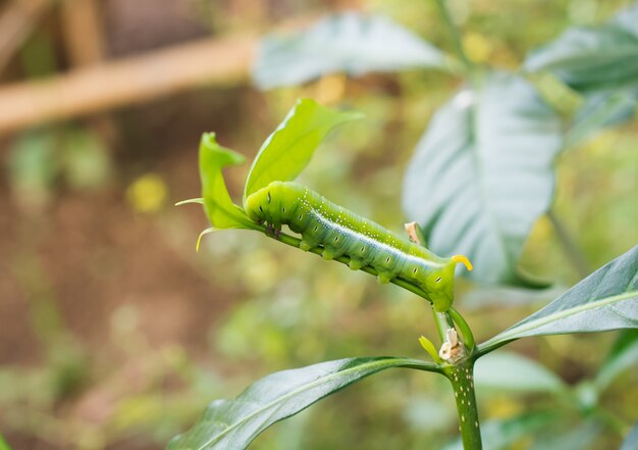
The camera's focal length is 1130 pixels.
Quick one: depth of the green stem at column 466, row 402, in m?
0.295 metres
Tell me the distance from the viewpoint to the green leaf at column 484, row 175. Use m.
0.416 metres
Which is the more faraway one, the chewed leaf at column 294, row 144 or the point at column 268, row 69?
the point at column 268, row 69
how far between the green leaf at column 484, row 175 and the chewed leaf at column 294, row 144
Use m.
0.120 metres
